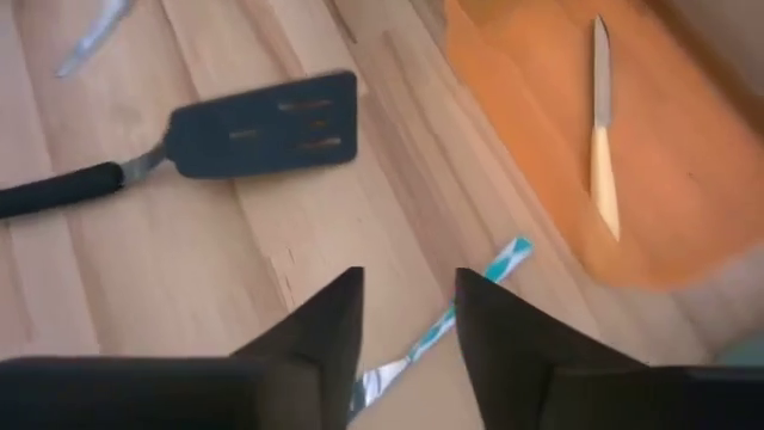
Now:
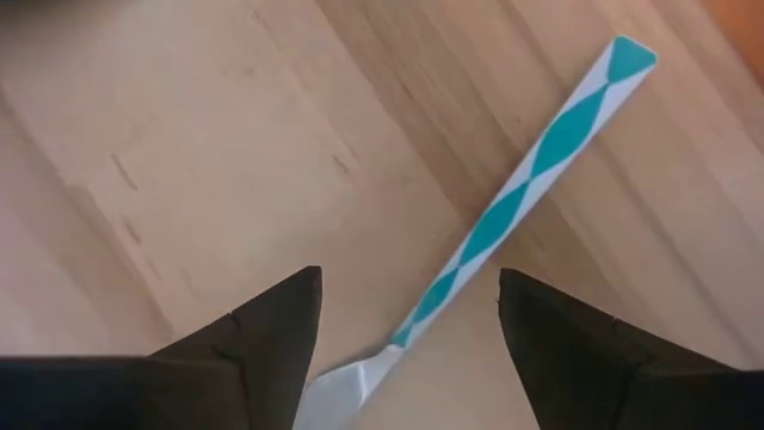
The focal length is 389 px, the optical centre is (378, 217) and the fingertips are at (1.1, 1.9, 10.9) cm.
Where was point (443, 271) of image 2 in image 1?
[436, 323]
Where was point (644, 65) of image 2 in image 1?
[526, 247]
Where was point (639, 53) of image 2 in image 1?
[525, 244]
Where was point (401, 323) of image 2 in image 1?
[413, 345]
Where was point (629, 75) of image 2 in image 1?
[521, 252]
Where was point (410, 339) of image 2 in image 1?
[416, 355]
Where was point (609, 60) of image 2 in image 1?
[514, 244]
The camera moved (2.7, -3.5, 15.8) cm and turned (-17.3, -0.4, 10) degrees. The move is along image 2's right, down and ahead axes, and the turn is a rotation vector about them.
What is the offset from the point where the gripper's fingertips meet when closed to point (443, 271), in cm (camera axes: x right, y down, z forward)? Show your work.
In image 1: (436, 323)
Lens distortion: small
With the camera's turn undone = (436, 323) rotated by (17.3, 0.4, -10) degrees = (444, 192)
Parallax in y = 192 − 271 = -79 px
Pixels from centre = 192 − 217 = -25 px
Depth = (focal length × move down − pixels from centre × move ahead) / parallax = (389 × (-3.5) − (-25) × 15.8) / (-79) = (-1361.5 − (-395)) / (-79) = -966.5 / (-79) = 12.2 cm
Right of the camera = (x − centre x) × depth / focal length = (443 − 378) × 12.2 / 389 = 2.0 cm
Down from the camera = (y − centre y) × depth / focal length = (271 − 217) × 12.2 / 389 = 1.7 cm
From the fingertips = (right, down, depth) − fingertips = (2.0, 1.7, 12.2) − (1.1, 1.9, 10.9) = (0.9, -0.2, 1.3) cm
If I closed now, would that point be between the fingertips? maybe
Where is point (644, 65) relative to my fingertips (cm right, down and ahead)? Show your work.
In image 1: (526, 247)
Lens distortion: small
With the camera's turn undone = (526, 247) rotated by (17.3, 0.4, -10) degrees = (527, 101)
Parallax in x = 527 − 644 = -117 px
Pixels from centre = 527 − 378 = 149 px
Depth = (focal length × move right − pixels from centre × move ahead) / parallax = (389 × 2.7 − 149 × 15.8) / (-117) = (1050.3 − 2354.2) / (-117) = -1303.9 / (-117) = 11.1 cm
Right of the camera = (x − centre x) × depth / focal length = (644 − 378) × 11.1 / 389 = 7.6 cm
Down from the camera = (y − centre y) × depth / focal length = (65 − 217) × 11.1 / 389 = -4.3 cm
From the fingertips = (right, down, depth) − fingertips = (7.6, -4.3, 11.1) − (1.1, 1.9, 10.9) = (6.5, -6.2, 0.2) cm
If I closed now, would that point be between the fingertips? no
